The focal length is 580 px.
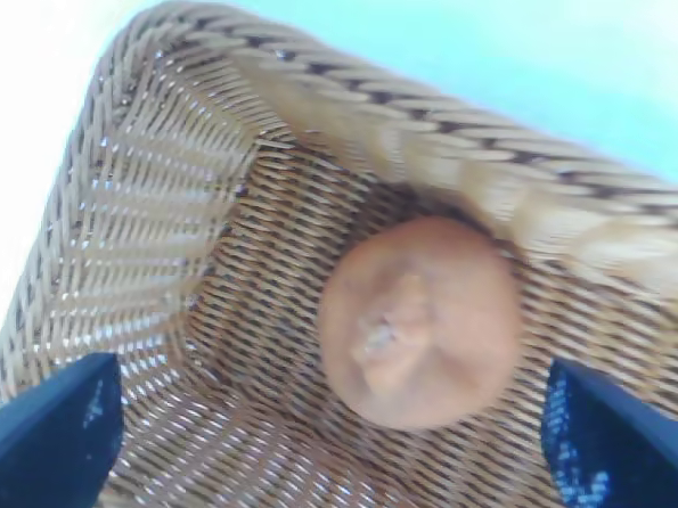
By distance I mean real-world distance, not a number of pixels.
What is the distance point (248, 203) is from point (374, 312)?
0.310 ft

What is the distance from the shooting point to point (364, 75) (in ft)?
0.603

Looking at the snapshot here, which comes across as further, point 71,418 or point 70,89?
point 70,89

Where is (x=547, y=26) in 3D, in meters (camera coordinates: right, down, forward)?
(0.089, -0.097, 0.251)

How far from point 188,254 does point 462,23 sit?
0.163 meters

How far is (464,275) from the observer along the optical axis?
218mm

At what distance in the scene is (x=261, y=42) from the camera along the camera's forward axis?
0.192 m

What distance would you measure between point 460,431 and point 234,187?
15.2 cm

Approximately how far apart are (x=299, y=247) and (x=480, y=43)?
0.122 metres

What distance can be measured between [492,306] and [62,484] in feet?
0.521

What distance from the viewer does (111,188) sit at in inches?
8.83

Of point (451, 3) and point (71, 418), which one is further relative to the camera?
point (451, 3)

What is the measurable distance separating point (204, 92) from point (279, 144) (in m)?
0.050

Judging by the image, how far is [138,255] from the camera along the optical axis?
9.94 inches

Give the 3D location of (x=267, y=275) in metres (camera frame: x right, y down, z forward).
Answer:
(-0.034, 0.010, 0.279)

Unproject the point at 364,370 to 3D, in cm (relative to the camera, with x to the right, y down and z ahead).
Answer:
(0.9, 4.3, 21.6)

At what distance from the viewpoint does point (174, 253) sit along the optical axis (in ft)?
0.887

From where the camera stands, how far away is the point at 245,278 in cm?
28.2

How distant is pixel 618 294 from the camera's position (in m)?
0.242

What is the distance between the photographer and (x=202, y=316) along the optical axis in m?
0.288

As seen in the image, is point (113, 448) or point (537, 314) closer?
point (113, 448)
